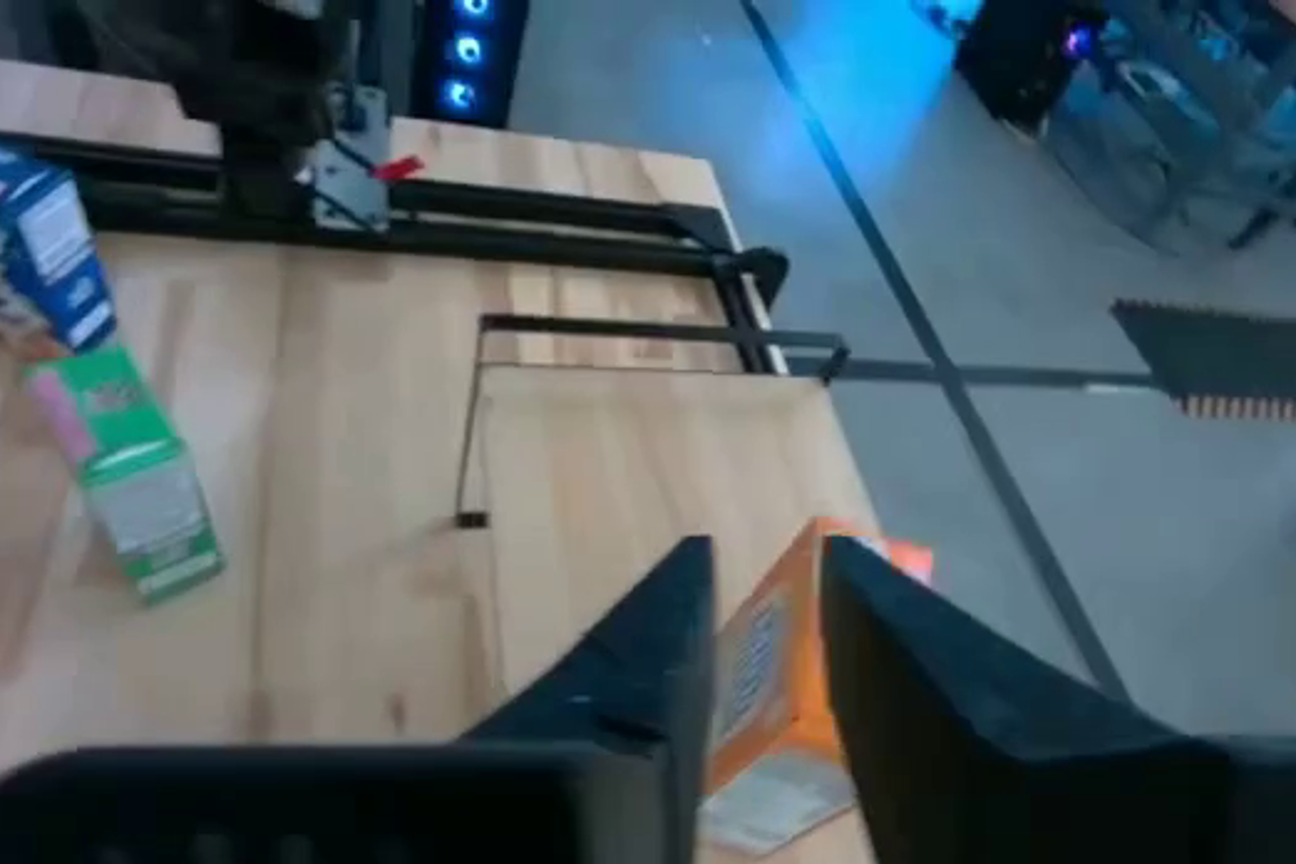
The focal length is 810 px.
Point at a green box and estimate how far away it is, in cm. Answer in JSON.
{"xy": [125, 448], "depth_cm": 34.6}
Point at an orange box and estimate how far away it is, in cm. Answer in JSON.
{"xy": [780, 790], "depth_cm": 25.0}
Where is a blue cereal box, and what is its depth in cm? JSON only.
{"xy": [8, 261], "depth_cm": 43.2}
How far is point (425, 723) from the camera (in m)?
0.435
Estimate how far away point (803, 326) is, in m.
2.082
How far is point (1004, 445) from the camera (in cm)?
202.6
